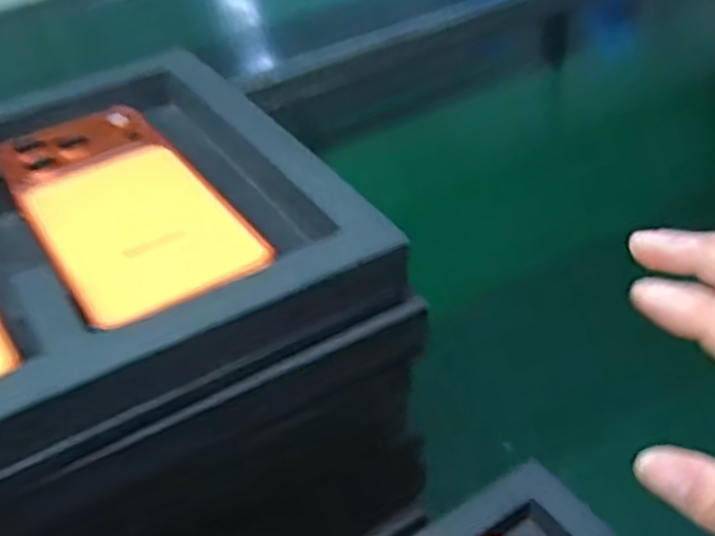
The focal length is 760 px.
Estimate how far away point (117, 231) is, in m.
0.333
